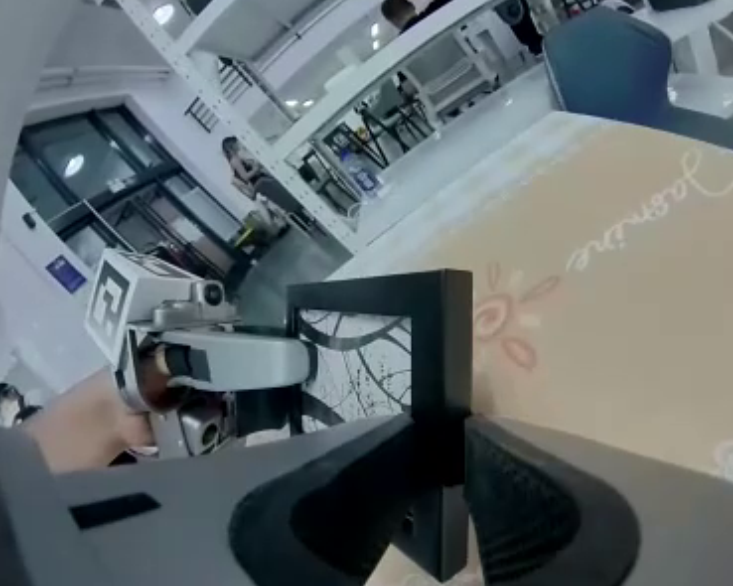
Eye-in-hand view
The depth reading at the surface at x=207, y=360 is 191 mm.
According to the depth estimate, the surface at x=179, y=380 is 207 mm from the camera.
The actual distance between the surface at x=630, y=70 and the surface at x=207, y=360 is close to 1130 mm.
